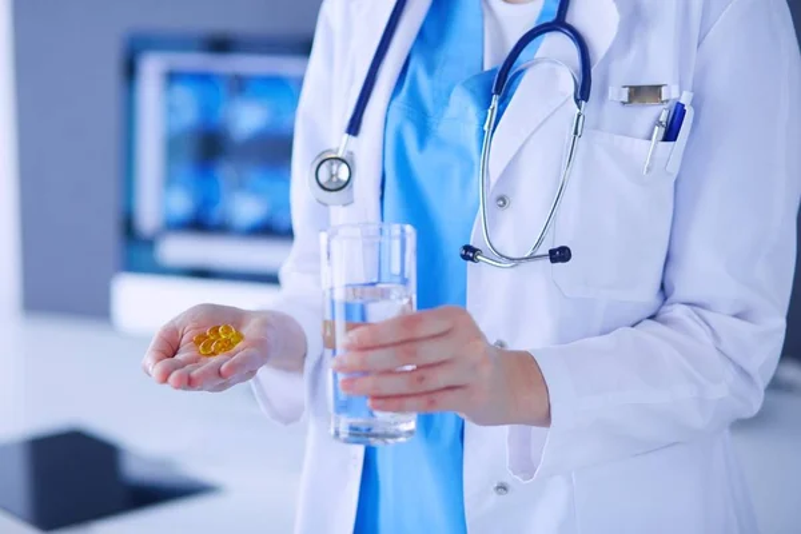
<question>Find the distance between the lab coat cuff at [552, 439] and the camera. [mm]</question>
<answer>1059</answer>
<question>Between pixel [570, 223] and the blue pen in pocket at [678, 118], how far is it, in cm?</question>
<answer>11.1</answer>
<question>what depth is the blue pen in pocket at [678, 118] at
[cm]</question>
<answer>110.0</answer>
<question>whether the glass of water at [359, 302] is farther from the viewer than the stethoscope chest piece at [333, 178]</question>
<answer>No</answer>
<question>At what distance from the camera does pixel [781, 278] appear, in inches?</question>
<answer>43.8</answer>
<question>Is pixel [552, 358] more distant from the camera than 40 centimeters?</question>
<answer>Yes</answer>
